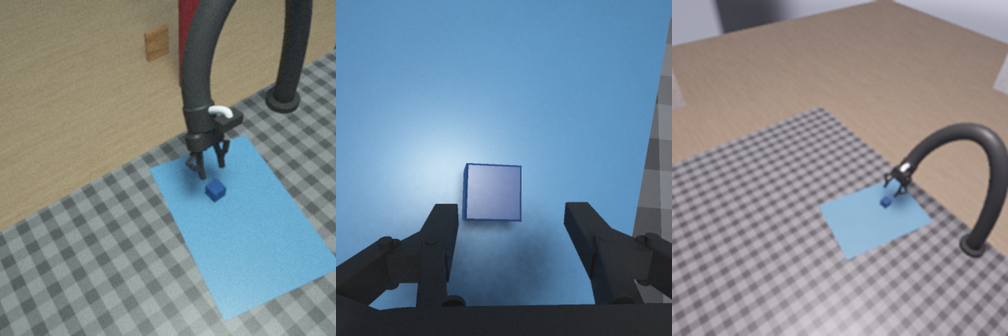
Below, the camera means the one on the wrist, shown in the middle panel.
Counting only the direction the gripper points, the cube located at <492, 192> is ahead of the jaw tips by 4 cm.
